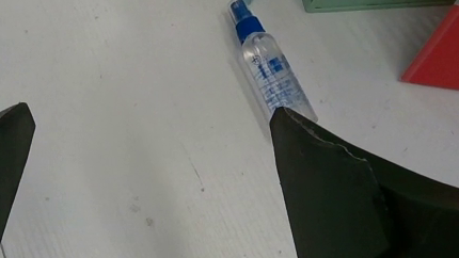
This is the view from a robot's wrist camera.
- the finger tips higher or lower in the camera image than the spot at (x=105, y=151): Higher
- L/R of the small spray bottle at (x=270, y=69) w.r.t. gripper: Right
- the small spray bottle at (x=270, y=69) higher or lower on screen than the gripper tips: Higher
